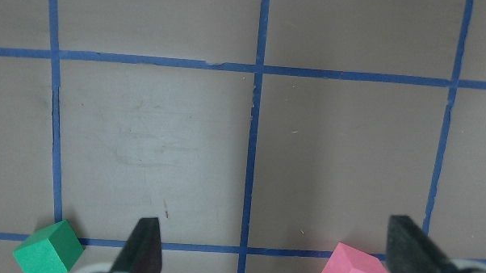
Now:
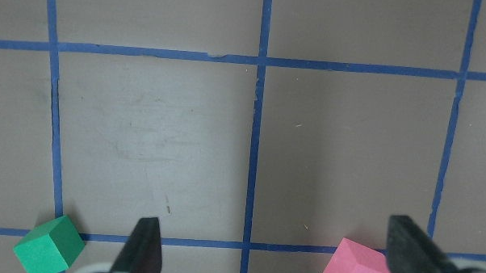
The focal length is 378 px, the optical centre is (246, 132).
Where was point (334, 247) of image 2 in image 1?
[330, 252]
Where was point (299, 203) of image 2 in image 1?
[295, 209]
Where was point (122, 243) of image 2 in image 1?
[121, 247]
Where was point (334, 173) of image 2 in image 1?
[330, 178]
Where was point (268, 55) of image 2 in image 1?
[265, 63]
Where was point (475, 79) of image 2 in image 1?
[466, 87]
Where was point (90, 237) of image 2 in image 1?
[89, 241]
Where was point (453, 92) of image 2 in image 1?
[445, 99]
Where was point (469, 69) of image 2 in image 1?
[460, 78]
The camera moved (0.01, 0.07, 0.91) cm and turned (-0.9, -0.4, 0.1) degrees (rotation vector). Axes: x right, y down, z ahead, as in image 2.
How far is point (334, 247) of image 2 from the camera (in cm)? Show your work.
Match in image 1: (330, 252)
Lens distortion: small
Corrected for the turn = (330, 252) rotated by (0.9, 0.4, -0.1) degrees = (333, 246)
Parallax in x = 333 − 334 = -1 px, too small to triangulate
Depth by eye ≈ 49.1 cm
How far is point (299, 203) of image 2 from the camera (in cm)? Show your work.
Match in image 1: (295, 209)
Lens distortion: small
Corrected for the turn = (295, 209) rotated by (0.9, 0.4, -0.1) degrees = (298, 203)
Parallax in x = 298 − 299 = -1 px, too small to triangulate
Depth by eye ≈ 47.6 cm
